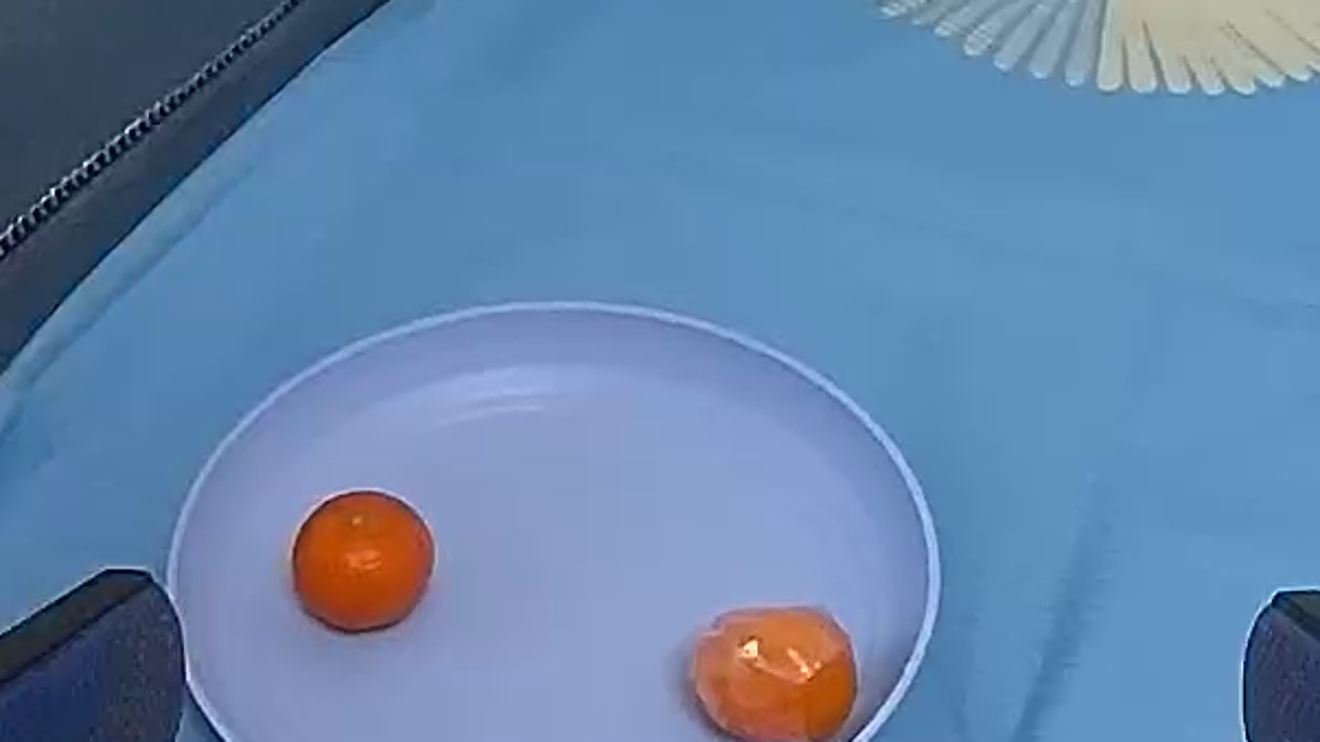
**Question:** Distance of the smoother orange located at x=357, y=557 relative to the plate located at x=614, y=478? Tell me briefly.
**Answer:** Roughly 8 cm.

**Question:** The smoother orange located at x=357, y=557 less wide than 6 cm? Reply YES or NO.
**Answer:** YES.

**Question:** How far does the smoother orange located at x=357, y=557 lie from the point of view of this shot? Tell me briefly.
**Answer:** About 40 cm.

